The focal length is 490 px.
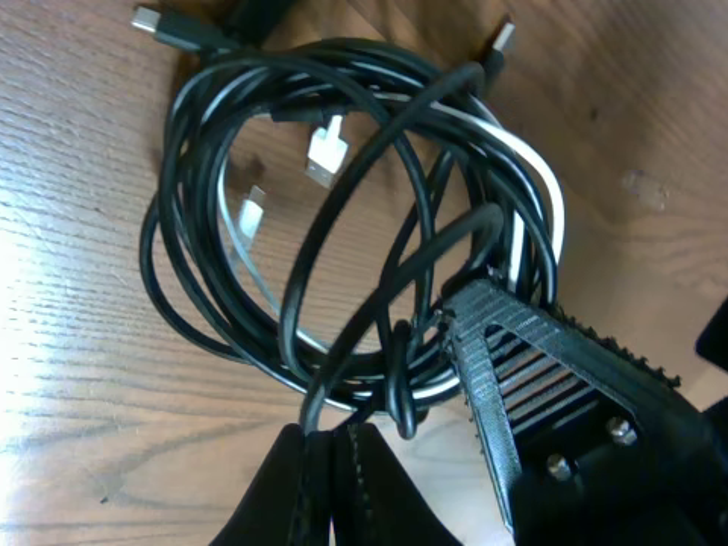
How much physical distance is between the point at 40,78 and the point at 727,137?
0.472m

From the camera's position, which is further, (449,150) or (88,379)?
(88,379)

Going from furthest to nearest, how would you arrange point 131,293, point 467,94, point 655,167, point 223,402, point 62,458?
point 655,167 → point 223,402 → point 62,458 → point 131,293 → point 467,94

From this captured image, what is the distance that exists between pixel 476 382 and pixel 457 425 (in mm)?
302

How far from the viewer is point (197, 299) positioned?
0.572 feet

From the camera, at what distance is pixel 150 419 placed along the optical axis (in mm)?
240

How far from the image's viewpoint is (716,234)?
1.667 feet

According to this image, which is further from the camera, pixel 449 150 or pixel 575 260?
pixel 575 260

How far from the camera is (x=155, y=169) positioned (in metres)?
0.178

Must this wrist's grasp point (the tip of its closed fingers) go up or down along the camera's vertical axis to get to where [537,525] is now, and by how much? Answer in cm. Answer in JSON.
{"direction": "down", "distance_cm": 4.1}

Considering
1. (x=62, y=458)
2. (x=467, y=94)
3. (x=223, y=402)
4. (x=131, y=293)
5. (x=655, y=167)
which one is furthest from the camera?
(x=655, y=167)

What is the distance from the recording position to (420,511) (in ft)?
0.205

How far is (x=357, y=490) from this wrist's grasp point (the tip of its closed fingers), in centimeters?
2.6

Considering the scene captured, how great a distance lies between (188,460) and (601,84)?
0.318 metres

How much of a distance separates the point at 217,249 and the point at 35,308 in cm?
7.9

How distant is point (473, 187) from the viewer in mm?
158

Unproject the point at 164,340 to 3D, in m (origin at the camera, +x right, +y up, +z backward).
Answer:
(-0.092, -0.031, -0.220)

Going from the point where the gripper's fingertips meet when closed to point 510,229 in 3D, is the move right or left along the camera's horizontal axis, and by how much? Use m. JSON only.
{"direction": "right", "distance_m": 0.053}

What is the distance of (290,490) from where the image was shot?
6.7 cm

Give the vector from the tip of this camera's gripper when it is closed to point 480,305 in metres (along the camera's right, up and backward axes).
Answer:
(0.041, 0.025, -0.047)

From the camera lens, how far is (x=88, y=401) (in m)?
0.214

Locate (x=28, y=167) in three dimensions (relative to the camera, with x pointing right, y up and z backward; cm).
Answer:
(-11.2, 3.5, -15.4)

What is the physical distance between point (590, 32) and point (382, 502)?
10.97 inches

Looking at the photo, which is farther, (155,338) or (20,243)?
(155,338)

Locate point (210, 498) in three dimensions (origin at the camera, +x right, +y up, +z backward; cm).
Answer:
(-9.6, -14.1, -29.9)

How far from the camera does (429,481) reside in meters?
0.460

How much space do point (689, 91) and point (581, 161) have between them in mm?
97
